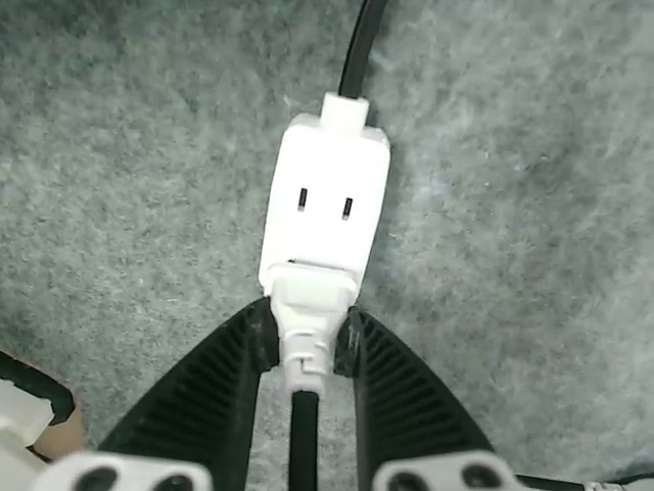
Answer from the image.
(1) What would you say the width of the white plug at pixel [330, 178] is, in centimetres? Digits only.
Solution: 2.9
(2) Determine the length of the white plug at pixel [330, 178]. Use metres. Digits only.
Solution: 0.075
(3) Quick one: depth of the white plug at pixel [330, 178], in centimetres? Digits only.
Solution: 12.2
